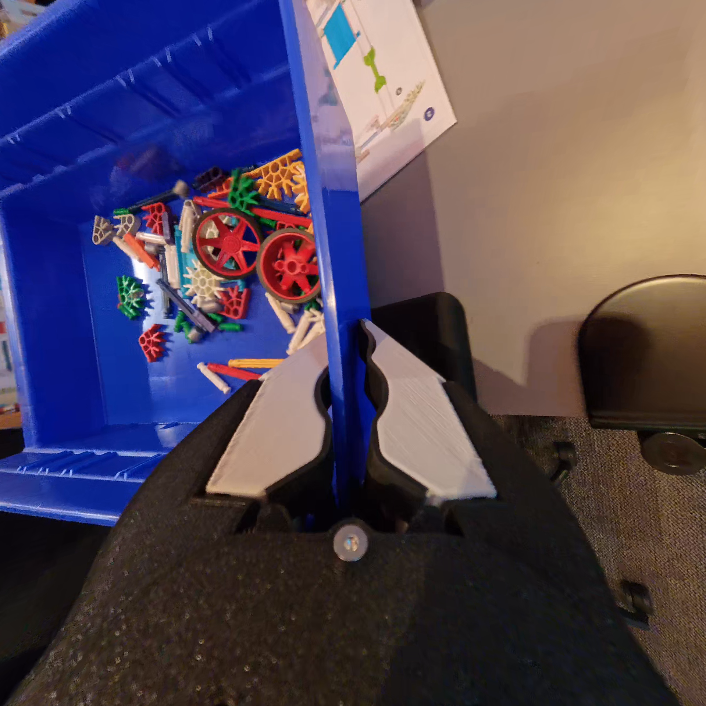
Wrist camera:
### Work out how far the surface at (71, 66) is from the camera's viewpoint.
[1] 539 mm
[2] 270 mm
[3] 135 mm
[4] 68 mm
[3] 135 mm

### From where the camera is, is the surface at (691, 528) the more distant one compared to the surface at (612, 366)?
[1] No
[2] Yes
[2] Yes

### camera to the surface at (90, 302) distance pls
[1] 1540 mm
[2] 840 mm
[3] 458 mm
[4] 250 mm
[4] 250 mm

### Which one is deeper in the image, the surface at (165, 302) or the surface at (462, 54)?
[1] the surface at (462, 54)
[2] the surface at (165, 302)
[2] the surface at (165, 302)

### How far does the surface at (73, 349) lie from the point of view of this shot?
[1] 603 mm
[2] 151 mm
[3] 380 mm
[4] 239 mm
[4] 239 mm

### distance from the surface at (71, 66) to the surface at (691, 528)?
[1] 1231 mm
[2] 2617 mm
[1] 1231 mm

